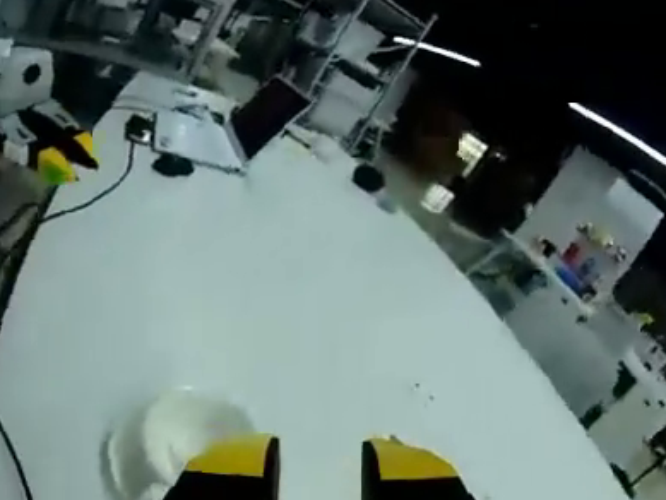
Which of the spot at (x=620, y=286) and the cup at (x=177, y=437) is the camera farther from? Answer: spot at (x=620, y=286)
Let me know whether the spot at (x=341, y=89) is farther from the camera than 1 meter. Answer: yes
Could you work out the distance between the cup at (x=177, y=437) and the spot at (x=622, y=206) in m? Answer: 4.37
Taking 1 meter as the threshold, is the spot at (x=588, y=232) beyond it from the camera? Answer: yes
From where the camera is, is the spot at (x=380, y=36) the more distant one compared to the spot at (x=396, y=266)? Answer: yes
